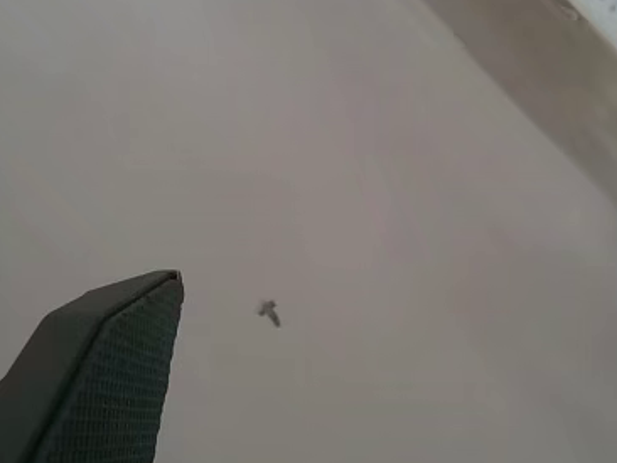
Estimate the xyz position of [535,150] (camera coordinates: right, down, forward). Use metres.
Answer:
(0.122, -0.044, 0.353)

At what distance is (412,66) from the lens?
12.85 inches

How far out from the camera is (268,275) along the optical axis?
0.629 ft

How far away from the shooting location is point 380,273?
8.59 inches

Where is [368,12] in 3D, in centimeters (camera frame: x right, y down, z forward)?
(3.0, -11.0, 33.5)

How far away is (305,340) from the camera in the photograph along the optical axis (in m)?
0.185

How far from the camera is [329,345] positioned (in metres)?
0.188

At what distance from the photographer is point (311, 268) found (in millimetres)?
202

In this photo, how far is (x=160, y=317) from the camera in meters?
0.094

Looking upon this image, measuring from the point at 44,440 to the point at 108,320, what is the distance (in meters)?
0.019

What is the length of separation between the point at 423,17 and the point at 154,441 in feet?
1.075

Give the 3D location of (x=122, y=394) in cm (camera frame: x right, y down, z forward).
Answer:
(-2.2, 1.9, 7.8)

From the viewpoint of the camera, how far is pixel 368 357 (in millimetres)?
193

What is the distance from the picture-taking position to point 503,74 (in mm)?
389
